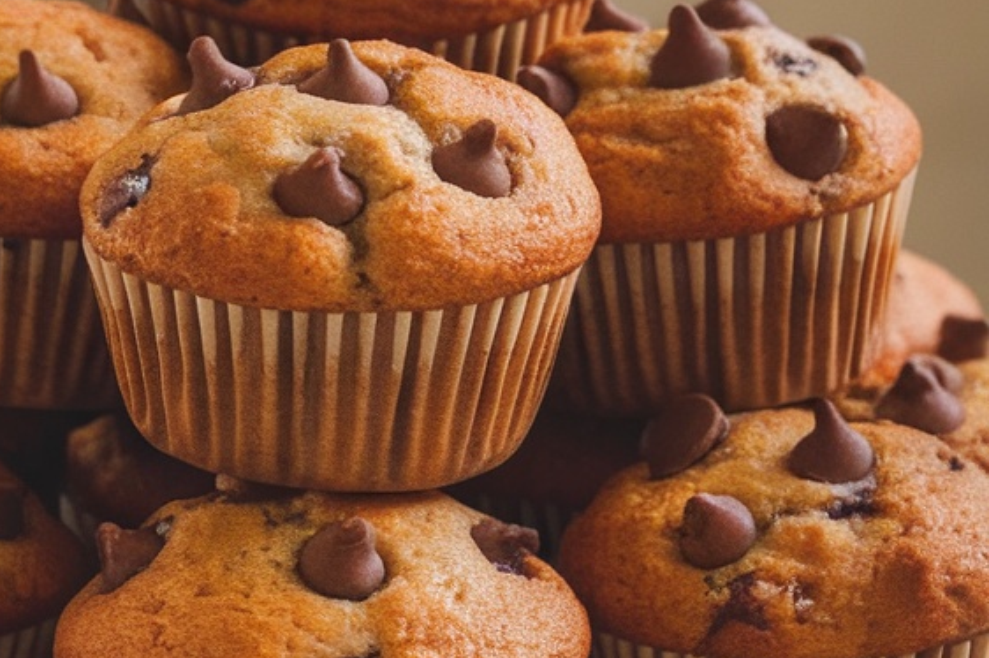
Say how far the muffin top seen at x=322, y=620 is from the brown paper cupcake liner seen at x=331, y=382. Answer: 1.4in
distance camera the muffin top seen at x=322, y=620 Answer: 22.9in
